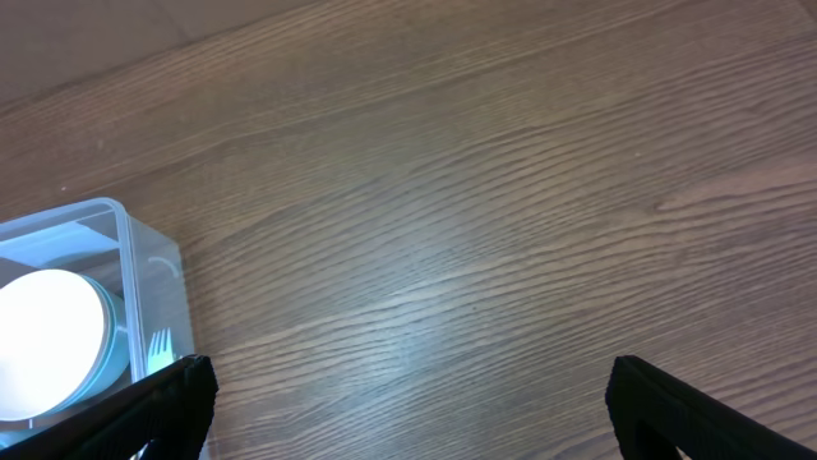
Euclidean distance, fingertips → the light blue fork at (x=160, y=352) in millimetres? Digits only. 316
